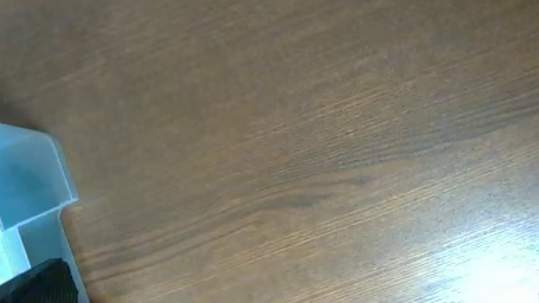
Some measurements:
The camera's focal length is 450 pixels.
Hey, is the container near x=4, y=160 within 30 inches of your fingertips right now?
Yes.

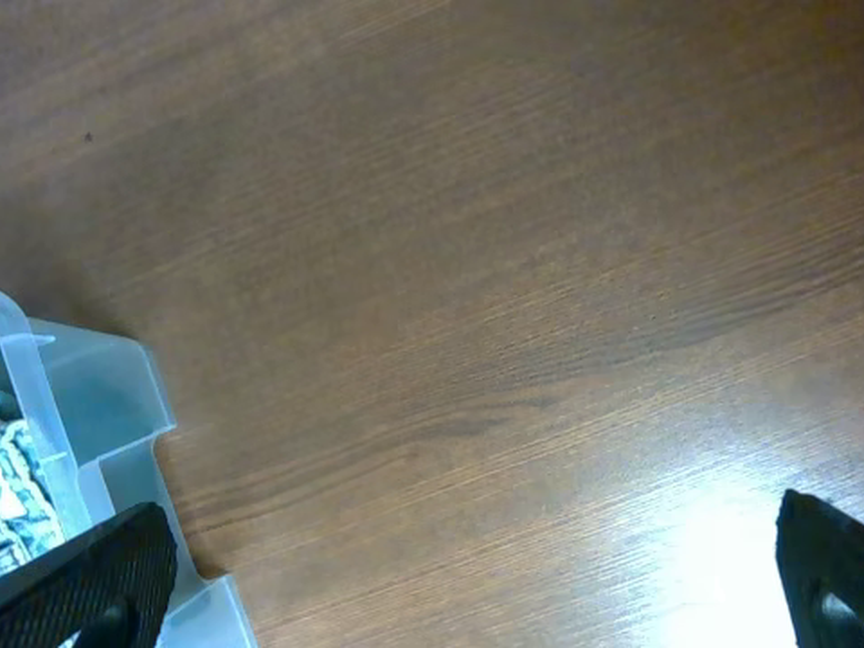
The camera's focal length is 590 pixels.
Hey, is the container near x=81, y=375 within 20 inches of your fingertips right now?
Yes.

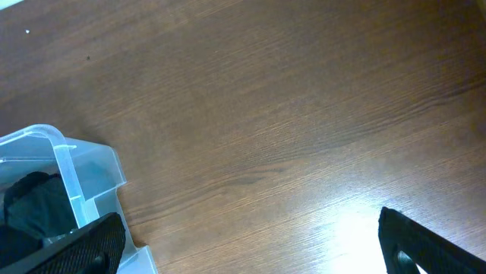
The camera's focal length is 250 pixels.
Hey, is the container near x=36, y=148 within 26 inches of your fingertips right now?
Yes.

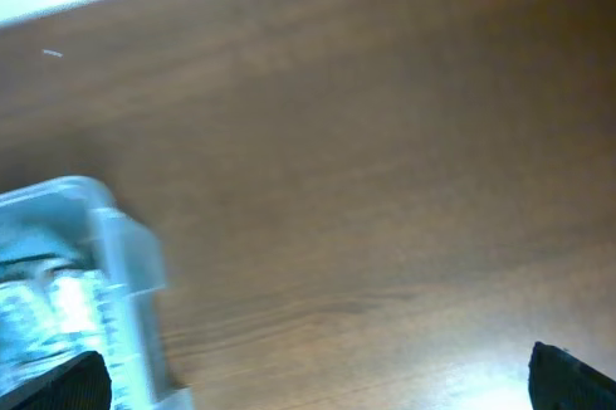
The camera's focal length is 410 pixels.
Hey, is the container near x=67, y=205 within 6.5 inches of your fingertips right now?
No.

